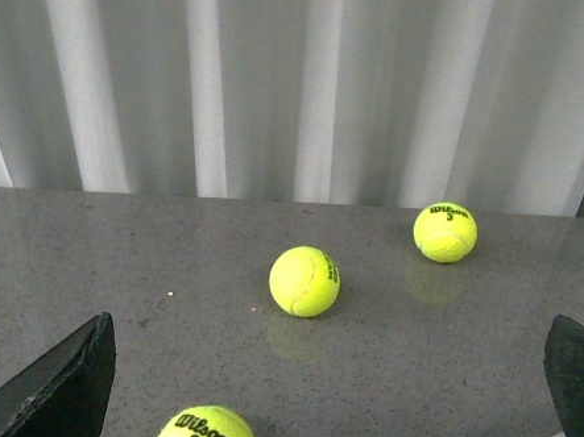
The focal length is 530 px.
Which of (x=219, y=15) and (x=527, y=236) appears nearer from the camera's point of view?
(x=219, y=15)

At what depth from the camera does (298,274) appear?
1.587ft

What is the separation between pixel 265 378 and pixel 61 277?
0.825 feet

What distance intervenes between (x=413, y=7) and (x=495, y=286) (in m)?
0.327

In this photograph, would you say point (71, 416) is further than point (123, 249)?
No

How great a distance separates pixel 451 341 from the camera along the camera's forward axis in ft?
1.640

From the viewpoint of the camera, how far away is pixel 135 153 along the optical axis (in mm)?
691

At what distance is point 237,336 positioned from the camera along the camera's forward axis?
1.591 feet

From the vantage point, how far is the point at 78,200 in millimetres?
685

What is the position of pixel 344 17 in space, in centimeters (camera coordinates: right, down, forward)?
(5.7, -22.0, 57.9)

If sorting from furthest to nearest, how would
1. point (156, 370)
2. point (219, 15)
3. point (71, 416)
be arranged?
1. point (219, 15)
2. point (156, 370)
3. point (71, 416)

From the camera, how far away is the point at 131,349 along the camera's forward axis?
1.507 feet

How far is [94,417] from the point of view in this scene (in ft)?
0.290

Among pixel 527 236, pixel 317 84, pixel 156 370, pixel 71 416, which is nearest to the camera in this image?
pixel 71 416

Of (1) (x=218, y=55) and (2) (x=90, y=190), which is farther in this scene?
(2) (x=90, y=190)

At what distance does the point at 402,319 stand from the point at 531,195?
0.323m

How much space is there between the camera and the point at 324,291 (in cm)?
48.5

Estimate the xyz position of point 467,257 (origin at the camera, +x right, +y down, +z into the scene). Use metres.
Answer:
(0.209, 0.047, 0.633)

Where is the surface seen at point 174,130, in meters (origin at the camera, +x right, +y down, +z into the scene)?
(-0.154, -0.115, 0.689)

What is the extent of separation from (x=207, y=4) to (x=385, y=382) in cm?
42.8

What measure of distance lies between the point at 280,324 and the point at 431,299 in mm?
167

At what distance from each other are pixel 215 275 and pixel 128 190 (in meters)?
0.227

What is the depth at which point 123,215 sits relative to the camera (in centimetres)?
66.2
